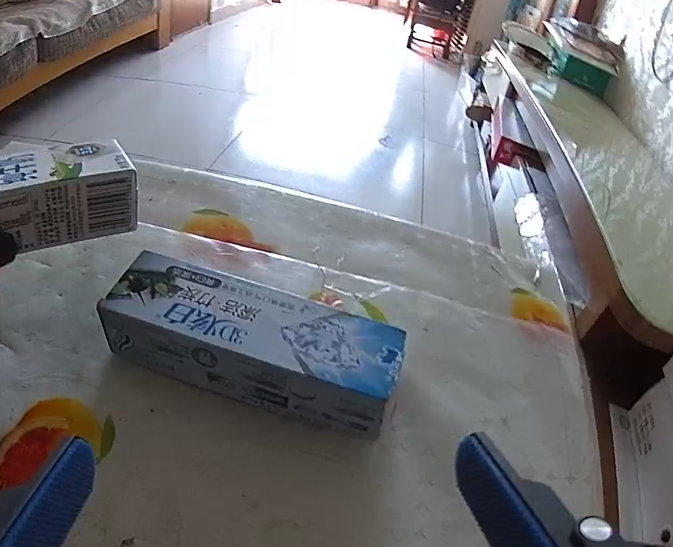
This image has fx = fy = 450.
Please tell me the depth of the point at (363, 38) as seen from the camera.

2.67 m

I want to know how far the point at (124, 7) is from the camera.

1.45 m

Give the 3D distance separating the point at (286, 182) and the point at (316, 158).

0.18 m

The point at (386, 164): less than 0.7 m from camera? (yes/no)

No

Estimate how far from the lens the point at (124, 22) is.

1.49 m

